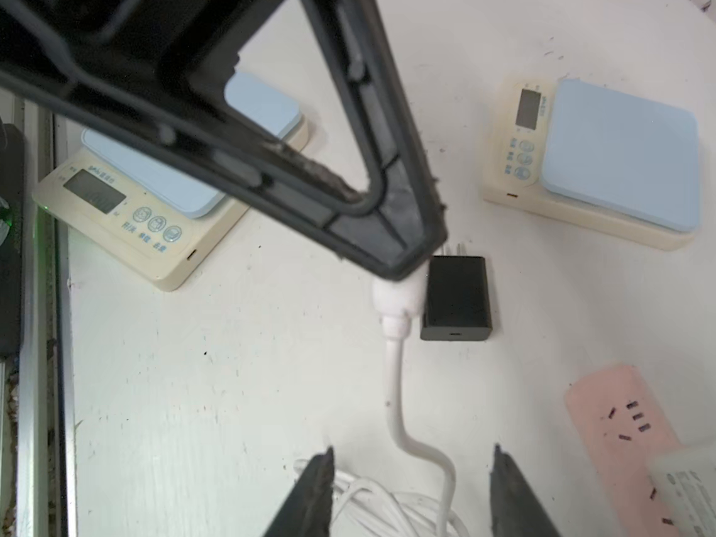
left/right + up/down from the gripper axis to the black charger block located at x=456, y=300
right: 3.1 cm, then down: 7.5 cm
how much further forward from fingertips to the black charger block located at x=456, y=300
roughly 17.4 cm
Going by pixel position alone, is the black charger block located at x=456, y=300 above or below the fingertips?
above
